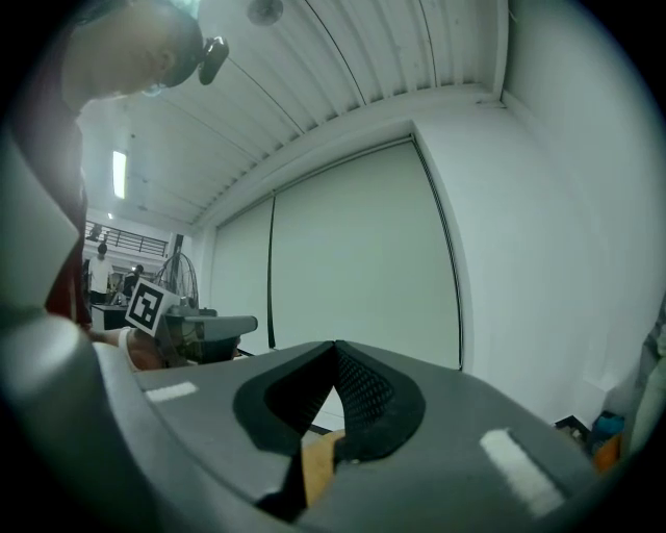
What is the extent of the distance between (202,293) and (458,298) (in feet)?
11.362

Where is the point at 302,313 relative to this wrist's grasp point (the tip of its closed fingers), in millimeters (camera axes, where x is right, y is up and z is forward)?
(-296, -425, 1279)

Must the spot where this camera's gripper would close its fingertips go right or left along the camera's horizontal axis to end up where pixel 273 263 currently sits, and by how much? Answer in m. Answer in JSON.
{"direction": "left", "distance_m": 0.681}

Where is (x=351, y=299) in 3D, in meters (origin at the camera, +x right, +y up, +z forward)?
(0.125, -0.292, 1.200)

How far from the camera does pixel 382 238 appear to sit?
1169 millimetres

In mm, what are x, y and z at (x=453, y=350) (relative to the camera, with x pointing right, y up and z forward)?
(778, -584, 809)

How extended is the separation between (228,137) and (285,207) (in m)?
1.088

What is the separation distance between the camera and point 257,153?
1603 millimetres

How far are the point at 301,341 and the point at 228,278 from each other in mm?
1592

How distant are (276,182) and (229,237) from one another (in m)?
1.306

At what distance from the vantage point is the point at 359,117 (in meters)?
1.157

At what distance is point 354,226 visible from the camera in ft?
4.245

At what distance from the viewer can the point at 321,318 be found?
4.242 feet

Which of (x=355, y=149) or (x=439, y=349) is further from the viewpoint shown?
(x=355, y=149)

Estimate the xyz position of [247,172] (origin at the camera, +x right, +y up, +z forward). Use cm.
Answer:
(-124.6, 126.9, 187.3)

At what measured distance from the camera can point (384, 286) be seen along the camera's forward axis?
1.102m

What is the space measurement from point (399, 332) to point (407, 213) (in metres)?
0.874

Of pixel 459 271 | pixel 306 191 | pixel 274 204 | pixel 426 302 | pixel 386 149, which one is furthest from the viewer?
pixel 274 204

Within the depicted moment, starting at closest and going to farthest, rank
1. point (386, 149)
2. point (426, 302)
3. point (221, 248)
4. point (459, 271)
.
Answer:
1. point (459, 271)
2. point (426, 302)
3. point (386, 149)
4. point (221, 248)

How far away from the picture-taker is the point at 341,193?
141.2 cm

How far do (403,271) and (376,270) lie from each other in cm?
19.8

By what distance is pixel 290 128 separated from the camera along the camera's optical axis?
1.348 metres

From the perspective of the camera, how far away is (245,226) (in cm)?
211.9

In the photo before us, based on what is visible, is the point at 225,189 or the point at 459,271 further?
the point at 225,189

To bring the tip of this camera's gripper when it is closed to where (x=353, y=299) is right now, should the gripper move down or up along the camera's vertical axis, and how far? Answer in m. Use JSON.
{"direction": "down", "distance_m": 0.237}

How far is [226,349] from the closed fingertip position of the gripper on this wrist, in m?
0.208

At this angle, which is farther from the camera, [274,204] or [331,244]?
[274,204]
